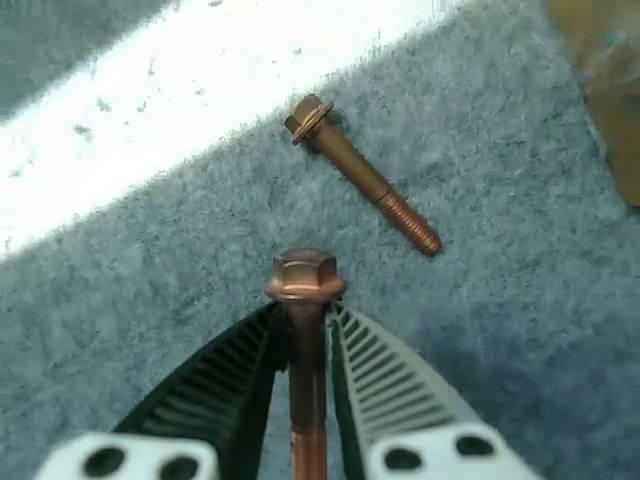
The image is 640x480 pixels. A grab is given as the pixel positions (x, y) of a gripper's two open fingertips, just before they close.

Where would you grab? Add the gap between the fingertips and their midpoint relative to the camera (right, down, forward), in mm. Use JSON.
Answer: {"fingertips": [[332, 209], [403, 151]], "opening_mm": 34, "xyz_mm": [18, -22, 171]}

